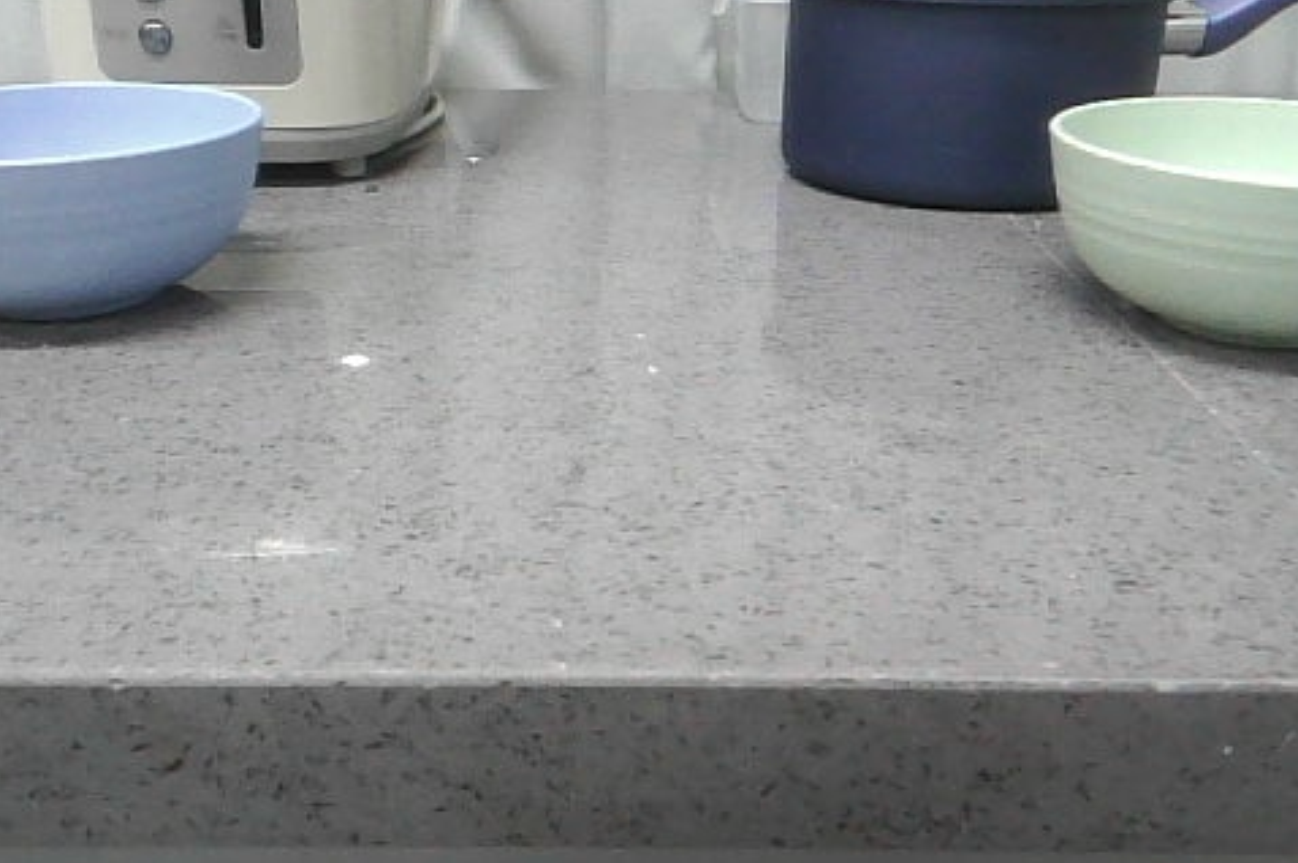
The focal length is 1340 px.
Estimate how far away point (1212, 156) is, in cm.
46.8
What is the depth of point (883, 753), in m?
0.249
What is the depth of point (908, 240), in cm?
54.8
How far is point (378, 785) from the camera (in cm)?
25.2
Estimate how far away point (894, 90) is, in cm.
53.5
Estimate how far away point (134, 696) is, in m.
0.245
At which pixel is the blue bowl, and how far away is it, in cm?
(28, 202), 37.1 cm
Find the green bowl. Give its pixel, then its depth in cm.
(1247, 221), 35.5 cm
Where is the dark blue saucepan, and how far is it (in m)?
(905, 99), 0.533 m
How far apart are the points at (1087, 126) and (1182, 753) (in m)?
0.271
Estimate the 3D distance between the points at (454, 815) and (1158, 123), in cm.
35.5
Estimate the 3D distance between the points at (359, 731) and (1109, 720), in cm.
13.8
